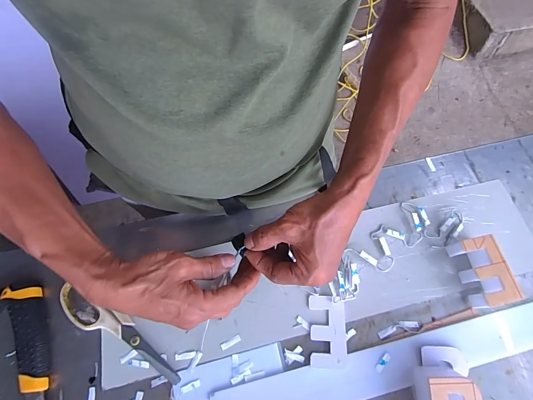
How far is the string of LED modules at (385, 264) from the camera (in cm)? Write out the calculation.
Edge pixels: (329, 285), (458, 211)
Real span: about 21.2 cm
Span in the image = sqrt((458 - 329)^2 + (285 - 211)^2) = 149 px
Focal length: about 310 px
Distance from the camera = focal length * real span / span in the image = 310 * 21.2 / 149 = 44.1 cm
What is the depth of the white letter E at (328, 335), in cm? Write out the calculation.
Edge pixels: (327, 295), (329, 368)
Real span: about 9.3 cm
Span in the image = sqrt((329 - 327)^2 + (368 - 295)^2) = 73 px
Distance from the camera = focal length * real span / span in the image = 310 * 9.3 / 73 = 39.5 cm
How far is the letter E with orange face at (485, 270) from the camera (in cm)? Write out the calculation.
Edge pixels: (469, 238), (499, 306)
Real span: about 10.0 cm
Span in the image = sqrt((499 - 469)^2 + (306 - 238)^2) = 74 px
Distance from the camera = focal length * real span / span in the image = 310 * 10.0 / 74 = 41.9 cm
